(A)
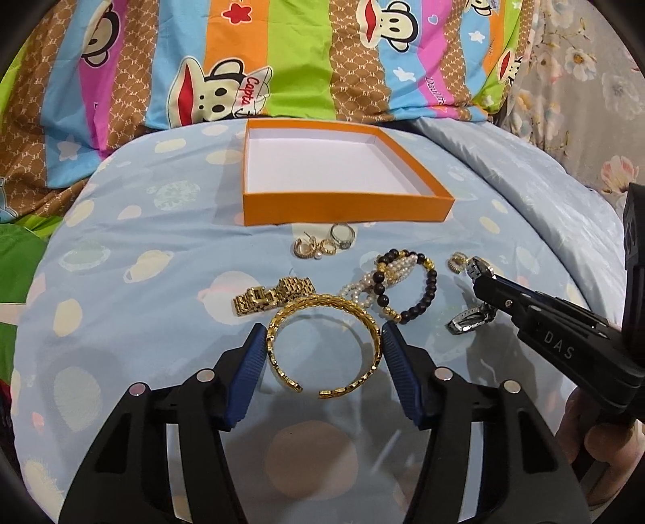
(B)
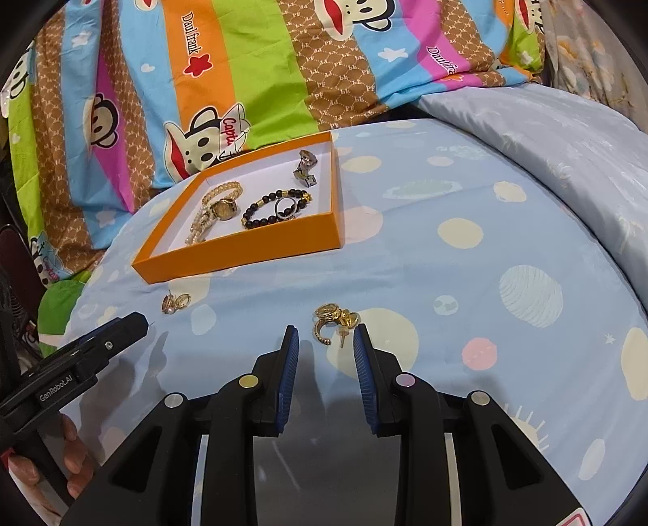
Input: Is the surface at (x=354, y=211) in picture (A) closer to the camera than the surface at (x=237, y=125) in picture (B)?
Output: yes
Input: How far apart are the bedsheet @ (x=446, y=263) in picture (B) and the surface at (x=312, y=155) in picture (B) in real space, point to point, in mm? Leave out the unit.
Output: 230
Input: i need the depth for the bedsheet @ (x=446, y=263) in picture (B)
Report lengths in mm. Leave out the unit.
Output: 148
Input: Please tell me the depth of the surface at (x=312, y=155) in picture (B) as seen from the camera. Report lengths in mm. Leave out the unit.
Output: 299
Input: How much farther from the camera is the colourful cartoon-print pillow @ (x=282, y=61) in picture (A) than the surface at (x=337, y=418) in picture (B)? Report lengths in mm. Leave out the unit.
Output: 277
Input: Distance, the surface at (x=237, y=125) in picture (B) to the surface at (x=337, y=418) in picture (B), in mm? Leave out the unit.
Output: 541
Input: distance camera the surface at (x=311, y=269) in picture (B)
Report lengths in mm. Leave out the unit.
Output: 174
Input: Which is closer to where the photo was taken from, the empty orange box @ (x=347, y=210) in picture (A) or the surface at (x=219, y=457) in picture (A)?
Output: surface at (x=219, y=457) in picture (A)
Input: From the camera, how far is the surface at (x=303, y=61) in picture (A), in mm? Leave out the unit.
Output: 395
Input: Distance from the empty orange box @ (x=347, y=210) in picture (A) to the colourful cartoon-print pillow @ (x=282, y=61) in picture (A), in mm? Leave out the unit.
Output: 421
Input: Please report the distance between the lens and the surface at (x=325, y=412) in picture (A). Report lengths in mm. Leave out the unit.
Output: 115
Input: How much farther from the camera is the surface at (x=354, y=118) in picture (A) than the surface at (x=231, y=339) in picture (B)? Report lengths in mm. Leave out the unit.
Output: 330
